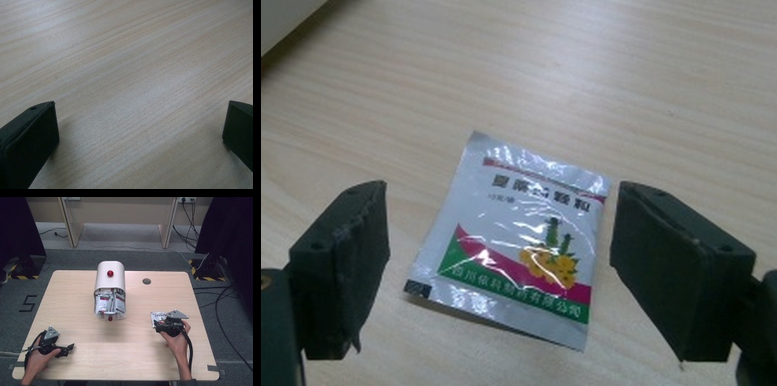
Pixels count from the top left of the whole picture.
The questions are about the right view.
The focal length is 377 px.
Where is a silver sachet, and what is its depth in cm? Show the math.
Location: (515, 238)
Edges: (438, 212), (595, 266)
Size in the image = √((595 − 438)² + (266 − 212)²) = 166 px
Actual size ≈ 6.7 cm
Depth = focal length × actual size ÷ size in the image = 377 × 6.7 ÷ 166 = 15.2 cm
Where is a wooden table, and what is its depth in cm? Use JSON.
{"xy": [707, 84], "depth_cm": 22.3}
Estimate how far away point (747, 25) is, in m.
0.264
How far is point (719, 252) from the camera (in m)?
0.066
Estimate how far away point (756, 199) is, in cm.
17.6
